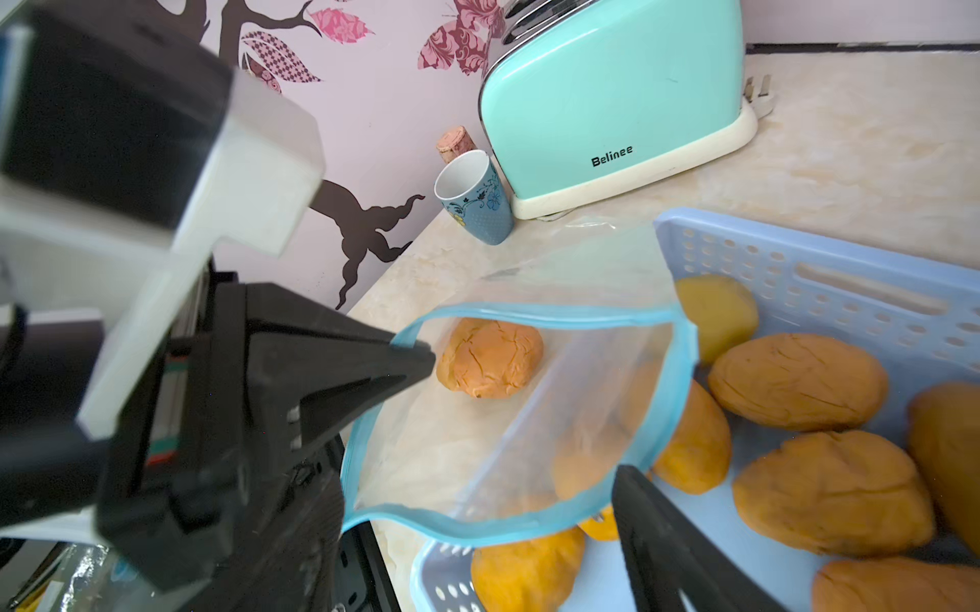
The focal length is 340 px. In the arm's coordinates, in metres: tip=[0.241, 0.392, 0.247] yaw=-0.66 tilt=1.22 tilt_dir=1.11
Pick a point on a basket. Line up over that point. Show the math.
Basket: pixel (839, 251)
Going straight down, the gripper lands at: (564, 531)
Error right in the picture ≈ 0.178 m
Error up in the picture ≈ 0.137 m
Picture right, in the arm's axes = (cos(yaw), sin(yaw)) = (cos(-0.66), sin(-0.66)) = (0.790, -0.613)
Picture up, in the arm's axes = (-sin(yaw), cos(yaw)) = (0.613, 0.790)
Move = error right × picture right + error up × picture up = 0.178 × (0.790, -0.613) + 0.137 × (0.613, 0.790) = (0.225, -0.001) m
New position = tip + move = (0.241, 0.392) + (0.225, -0.001) = (0.466, 0.391) m
Length of the move = √(0.225² + (-0.001)²) = 0.225 m
Lined up already (within 0.02 m)? 0.225 ≥ 0.02, so no
